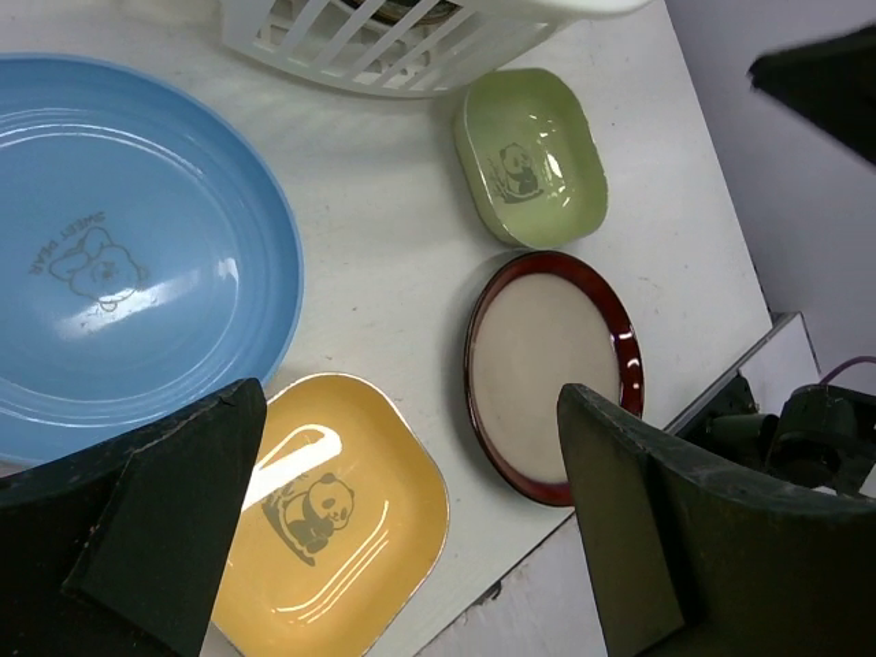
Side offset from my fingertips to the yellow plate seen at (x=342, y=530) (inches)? Left: 1.9 inches.
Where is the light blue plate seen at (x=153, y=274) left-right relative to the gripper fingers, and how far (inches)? Left: 5.6 inches.
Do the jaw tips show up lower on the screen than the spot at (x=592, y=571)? No.
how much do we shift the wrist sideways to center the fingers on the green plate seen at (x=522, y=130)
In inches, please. Right: 3.3 inches.
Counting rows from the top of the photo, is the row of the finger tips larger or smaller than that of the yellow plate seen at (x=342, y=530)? Smaller.
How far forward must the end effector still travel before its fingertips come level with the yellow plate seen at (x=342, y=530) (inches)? ~1.3 inches.
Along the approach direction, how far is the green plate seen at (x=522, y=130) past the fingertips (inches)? ~13.6 inches.
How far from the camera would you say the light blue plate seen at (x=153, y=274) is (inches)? ~11.3 inches.
